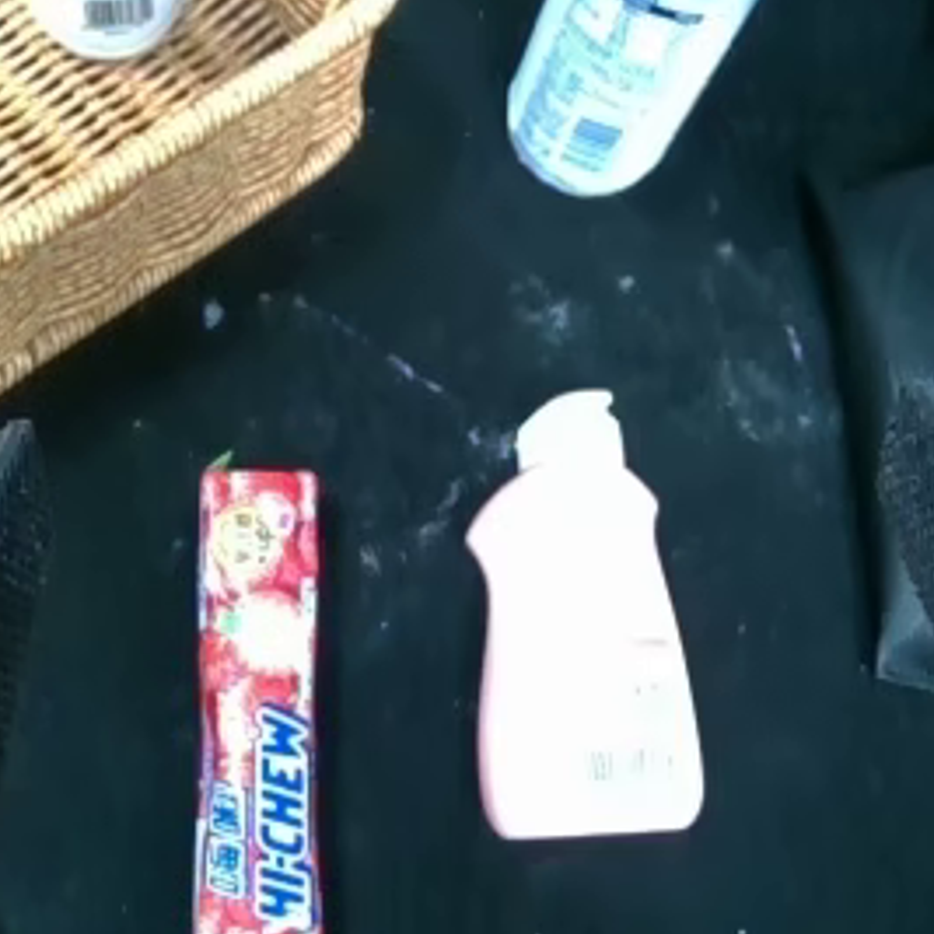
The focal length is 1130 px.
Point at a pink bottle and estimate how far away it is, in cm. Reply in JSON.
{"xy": [582, 662], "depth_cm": 27.8}
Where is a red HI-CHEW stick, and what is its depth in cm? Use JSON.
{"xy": [264, 729], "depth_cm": 27.1}
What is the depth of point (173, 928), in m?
0.272
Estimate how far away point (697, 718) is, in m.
0.308
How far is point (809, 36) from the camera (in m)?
0.387
